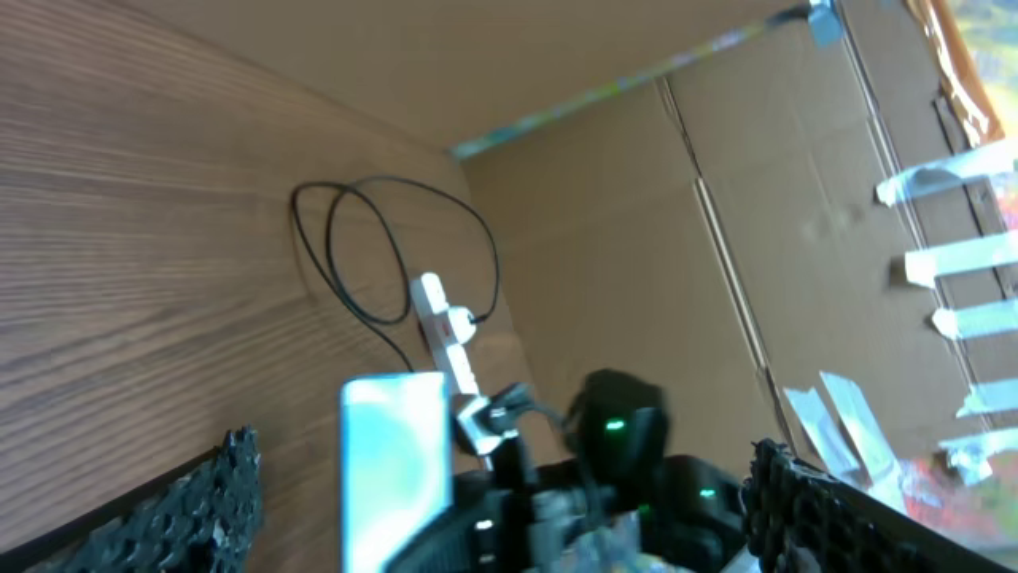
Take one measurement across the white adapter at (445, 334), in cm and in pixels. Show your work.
Actual size: about 6.7 cm
Edge pixels: (428, 341), (475, 324)
Size in pixels = sqrt((475 - 428)^2 + (341 - 324)^2) = 50 px
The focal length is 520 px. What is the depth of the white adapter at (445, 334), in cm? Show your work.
Distance = focal length * actual size / size in pixels = 520 * 6.7 / 50 = 69.7 cm
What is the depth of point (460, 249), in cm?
94.6
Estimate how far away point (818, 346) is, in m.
0.945
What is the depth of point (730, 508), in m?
0.397
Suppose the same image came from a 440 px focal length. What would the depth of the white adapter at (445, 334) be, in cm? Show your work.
Distance = focal length * actual size / size in pixels = 440 * 6.7 / 50 = 59.0 cm
